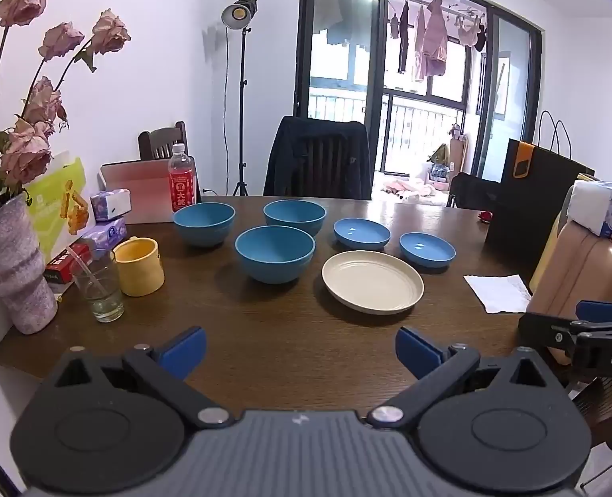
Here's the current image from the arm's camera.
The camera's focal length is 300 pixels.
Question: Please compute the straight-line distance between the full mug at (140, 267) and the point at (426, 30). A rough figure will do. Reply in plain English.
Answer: It's about 3.3 m.

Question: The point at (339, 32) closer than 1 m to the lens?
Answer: no

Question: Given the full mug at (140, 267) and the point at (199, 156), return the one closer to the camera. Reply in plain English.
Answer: the full mug at (140, 267)

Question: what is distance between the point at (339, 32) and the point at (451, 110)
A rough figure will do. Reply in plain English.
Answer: Straight line: 2.0 m.

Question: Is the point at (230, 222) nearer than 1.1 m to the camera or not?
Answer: yes

